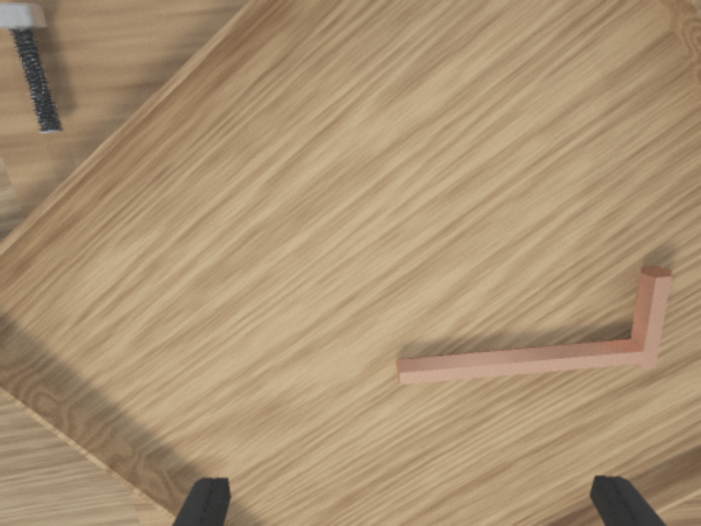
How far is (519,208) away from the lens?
0.463ft

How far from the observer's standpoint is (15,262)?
0.479 ft

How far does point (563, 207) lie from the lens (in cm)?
14.1

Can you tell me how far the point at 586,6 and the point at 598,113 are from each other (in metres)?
0.027

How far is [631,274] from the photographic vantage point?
0.491 feet

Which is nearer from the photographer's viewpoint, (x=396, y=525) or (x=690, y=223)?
(x=690, y=223)

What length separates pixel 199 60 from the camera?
0.113 m

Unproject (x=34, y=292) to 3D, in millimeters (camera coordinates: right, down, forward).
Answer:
(-97, 9, 150)

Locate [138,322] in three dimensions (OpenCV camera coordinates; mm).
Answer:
(-67, 19, 155)

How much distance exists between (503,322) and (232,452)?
0.106 metres

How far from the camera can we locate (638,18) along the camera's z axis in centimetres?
12.2

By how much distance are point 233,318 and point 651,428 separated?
0.152 m

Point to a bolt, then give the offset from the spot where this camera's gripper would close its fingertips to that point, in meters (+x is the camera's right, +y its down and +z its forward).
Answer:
(25,39), offset (-0.089, -0.092, 0.035)

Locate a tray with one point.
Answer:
(374, 252)

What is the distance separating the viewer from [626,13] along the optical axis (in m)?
0.121

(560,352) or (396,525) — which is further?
(396,525)

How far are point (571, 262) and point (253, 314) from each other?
3.91 inches

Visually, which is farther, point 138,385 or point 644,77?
point 138,385

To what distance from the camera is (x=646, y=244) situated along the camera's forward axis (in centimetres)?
14.6

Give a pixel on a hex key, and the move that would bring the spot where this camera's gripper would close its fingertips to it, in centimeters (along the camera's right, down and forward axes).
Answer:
(559,354), offset (5.6, -0.9, 7.1)
